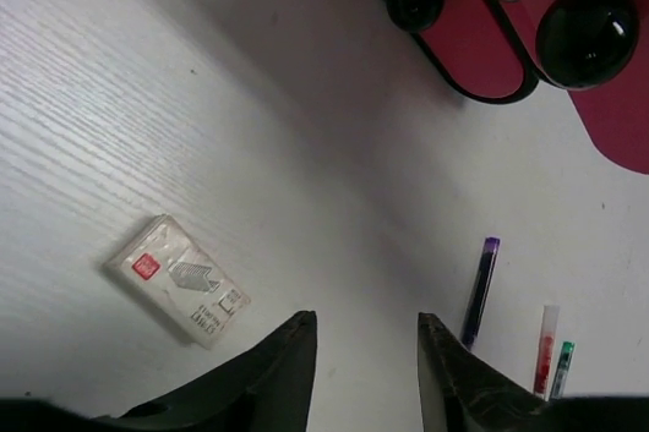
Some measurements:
The true length of the staple box, not its pixel size, is 5.4 centimetres.
Between the knob and the staple box, the greater distance from the camera belongs to the staple box.
The staple box has a width of 2.9 centimetres.
Going straight from the knob near (x=588, y=33) to the staple box near (x=178, y=280) covers 17.5 centimetres.
